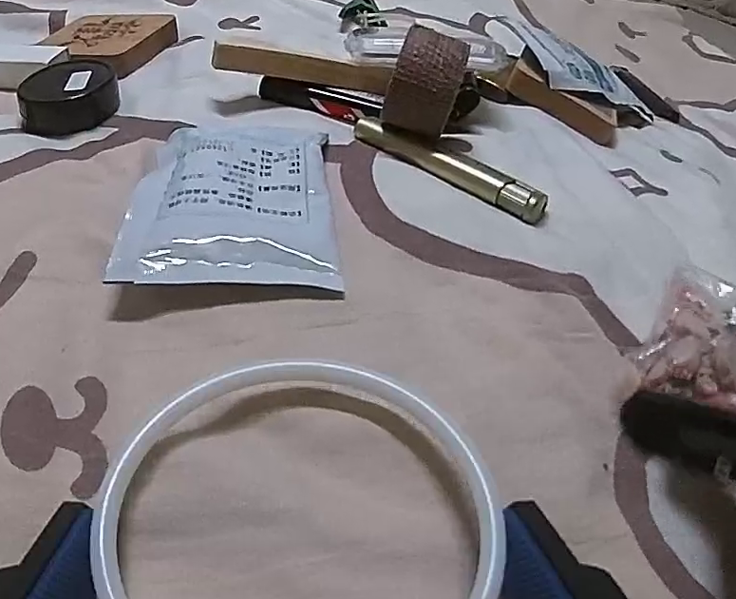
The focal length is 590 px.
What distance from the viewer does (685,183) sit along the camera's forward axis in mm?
260

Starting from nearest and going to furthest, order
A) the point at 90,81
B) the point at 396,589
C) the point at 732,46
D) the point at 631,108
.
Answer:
the point at 396,589 → the point at 90,81 → the point at 631,108 → the point at 732,46

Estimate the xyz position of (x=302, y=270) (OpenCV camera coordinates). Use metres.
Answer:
(-0.018, -0.008, 0.164)

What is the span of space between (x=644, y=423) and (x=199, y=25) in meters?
0.33

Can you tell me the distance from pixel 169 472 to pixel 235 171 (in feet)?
0.35

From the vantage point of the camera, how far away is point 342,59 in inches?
9.71

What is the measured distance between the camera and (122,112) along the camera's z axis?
240 mm

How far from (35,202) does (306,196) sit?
9.9 centimetres

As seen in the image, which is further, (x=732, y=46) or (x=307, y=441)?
(x=732, y=46)

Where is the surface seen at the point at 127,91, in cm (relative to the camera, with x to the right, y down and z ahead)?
(-11.3, -10.4, 25.5)

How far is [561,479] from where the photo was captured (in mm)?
130

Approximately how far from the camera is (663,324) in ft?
0.58

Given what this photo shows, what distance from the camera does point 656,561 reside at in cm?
11.6

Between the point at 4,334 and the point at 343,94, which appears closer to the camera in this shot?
the point at 4,334

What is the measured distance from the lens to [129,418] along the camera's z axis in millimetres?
128

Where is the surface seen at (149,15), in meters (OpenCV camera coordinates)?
(-0.123, -0.172, 0.301)

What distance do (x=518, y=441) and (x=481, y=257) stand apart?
68 mm

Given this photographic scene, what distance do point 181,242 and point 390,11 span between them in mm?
284

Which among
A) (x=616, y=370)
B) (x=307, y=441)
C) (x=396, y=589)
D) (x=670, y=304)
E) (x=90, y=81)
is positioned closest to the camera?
(x=396, y=589)

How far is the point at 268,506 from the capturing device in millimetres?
116

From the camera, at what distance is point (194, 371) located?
14.1 centimetres

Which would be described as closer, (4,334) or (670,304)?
(4,334)

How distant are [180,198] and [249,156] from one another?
0.112 feet
